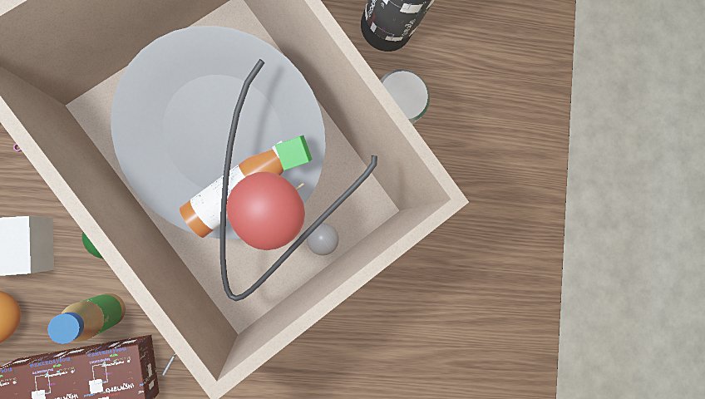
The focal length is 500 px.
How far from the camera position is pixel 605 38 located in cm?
182.5

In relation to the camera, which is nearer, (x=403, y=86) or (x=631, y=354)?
(x=403, y=86)

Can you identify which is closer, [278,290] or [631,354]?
[278,290]

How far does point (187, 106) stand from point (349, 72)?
0.653ft

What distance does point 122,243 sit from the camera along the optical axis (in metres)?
0.47

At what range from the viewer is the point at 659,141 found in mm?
1824

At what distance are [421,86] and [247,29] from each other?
266 millimetres

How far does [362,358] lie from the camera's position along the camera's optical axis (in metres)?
0.68

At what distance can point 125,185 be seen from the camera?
2.125 ft

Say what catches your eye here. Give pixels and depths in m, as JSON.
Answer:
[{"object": "block", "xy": [26, 245], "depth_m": 0.576}, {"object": "ball", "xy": [323, 239], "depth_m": 0.640}]

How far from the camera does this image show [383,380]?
0.68 metres

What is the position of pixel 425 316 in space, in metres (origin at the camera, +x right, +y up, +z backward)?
(0.102, -0.163, -0.698)

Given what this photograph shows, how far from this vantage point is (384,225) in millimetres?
659

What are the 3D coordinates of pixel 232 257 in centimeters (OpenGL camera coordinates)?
(-16.0, -7.7, -66.4)

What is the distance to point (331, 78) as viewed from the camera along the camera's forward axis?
572 mm

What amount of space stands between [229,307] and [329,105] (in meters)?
0.30

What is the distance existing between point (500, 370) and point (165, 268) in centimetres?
47.5

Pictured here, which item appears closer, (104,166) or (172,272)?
(172,272)
